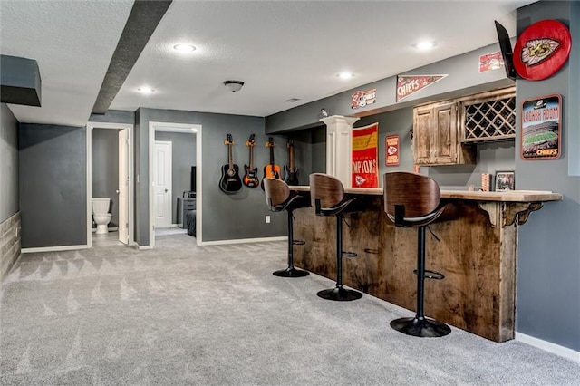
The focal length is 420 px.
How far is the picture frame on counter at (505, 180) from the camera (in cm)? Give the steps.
Opposite edges: (494, 180), (514, 180)
Actual size ≈ 21.9 cm
Apparent size = 514 - 494 = 20 px
Depth = focal length × actual size / apparent size = 420 × 21.9 / 20 = 459.9 cm
